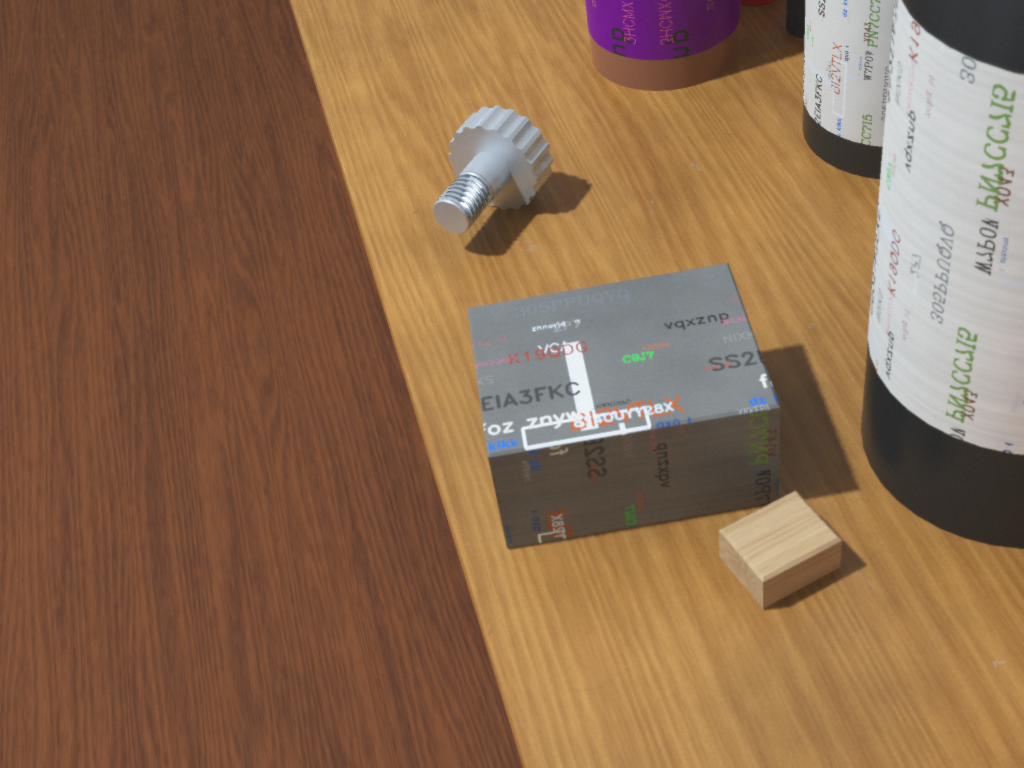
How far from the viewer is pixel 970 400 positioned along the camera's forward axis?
358 millimetres

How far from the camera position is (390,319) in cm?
49.6

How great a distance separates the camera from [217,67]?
220.5 centimetres

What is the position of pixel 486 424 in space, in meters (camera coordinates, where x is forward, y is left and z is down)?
(0.391, 0.007, 0.012)

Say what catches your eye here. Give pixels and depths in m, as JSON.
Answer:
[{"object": "box", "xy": [624, 405], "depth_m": 0.389}]

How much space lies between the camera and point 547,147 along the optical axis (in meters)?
0.512

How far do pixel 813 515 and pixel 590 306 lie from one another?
9.2 cm

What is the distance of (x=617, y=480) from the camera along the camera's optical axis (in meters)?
0.396

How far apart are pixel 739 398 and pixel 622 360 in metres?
0.037

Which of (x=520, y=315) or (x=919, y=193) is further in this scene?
(x=520, y=315)

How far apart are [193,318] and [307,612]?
0.519m

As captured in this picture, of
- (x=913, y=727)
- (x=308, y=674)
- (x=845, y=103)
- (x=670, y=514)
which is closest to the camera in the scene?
(x=913, y=727)

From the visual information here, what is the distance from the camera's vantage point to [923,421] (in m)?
0.376

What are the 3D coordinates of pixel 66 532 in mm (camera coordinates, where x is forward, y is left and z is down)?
(1538, 501, 167)

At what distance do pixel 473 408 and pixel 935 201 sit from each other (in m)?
0.181

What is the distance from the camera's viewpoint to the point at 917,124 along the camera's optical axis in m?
0.320

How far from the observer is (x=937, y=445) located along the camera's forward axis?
377 millimetres

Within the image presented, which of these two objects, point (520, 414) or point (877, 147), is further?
point (877, 147)
